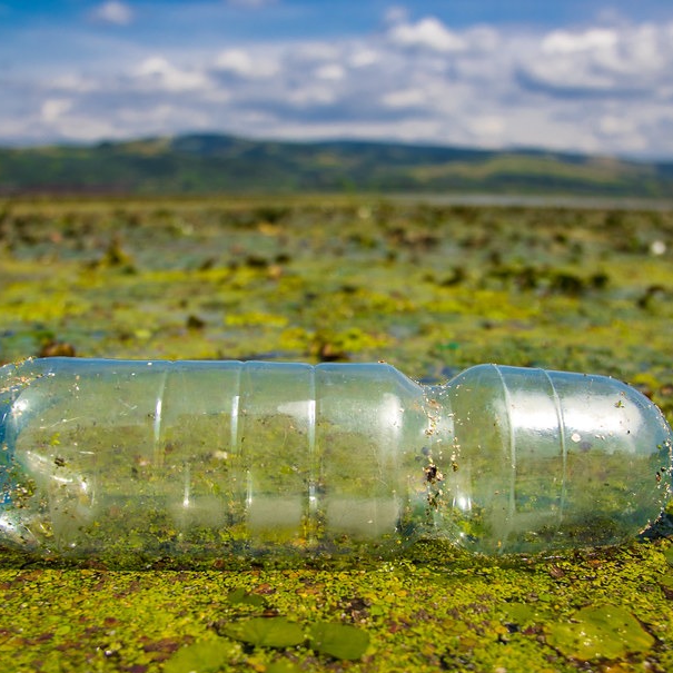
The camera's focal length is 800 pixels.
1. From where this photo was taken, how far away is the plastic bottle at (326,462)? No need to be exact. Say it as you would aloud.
three hundred sixty-one millimetres
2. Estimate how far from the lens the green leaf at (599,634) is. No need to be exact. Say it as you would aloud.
two hundred ninety millimetres
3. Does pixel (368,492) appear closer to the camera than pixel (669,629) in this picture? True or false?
false
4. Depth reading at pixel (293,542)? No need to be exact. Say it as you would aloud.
three hundred forty-five millimetres
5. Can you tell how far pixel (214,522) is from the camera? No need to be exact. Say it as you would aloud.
three hundred fifty millimetres
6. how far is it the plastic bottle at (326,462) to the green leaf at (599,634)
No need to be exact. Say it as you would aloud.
one hundred thirty-five millimetres
